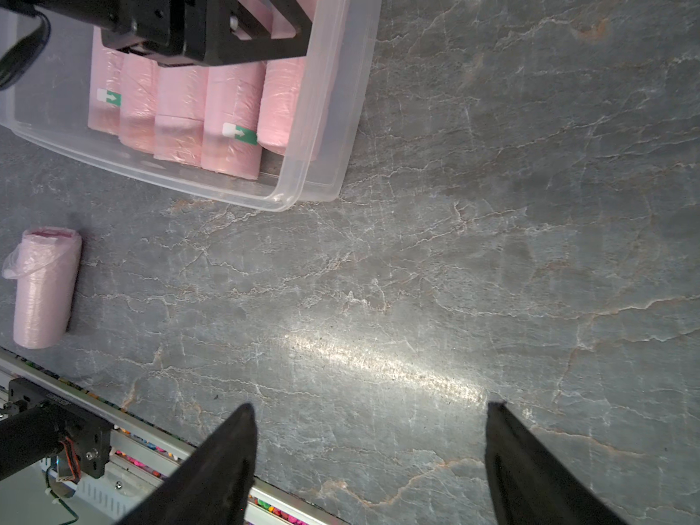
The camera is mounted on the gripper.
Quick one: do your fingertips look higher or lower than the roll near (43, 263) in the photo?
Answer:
lower
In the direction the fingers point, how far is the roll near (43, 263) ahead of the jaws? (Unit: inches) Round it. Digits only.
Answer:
9
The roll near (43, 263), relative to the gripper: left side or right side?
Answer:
left
